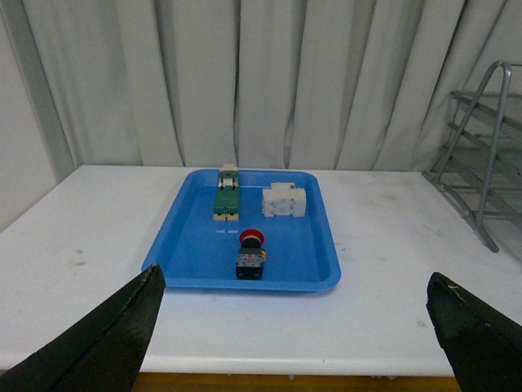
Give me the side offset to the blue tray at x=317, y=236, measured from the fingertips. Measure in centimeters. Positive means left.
-8.3

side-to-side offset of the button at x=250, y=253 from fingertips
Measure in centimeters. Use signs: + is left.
2.3

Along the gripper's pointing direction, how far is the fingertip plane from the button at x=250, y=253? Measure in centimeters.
28.1

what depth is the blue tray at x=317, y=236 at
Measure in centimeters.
52.3

